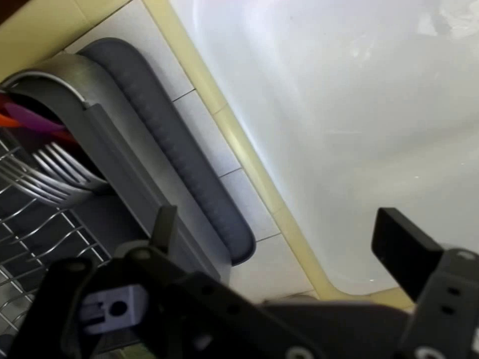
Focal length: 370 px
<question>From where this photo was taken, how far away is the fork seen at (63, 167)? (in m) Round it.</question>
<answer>Around 0.28 meters.</answer>
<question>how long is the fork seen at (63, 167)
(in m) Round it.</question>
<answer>Around 0.05 meters.</answer>
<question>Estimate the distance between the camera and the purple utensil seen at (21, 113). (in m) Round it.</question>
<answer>Around 0.25 meters.</answer>
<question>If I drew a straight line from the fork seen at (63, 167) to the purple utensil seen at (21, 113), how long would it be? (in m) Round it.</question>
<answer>Around 0.05 meters.</answer>
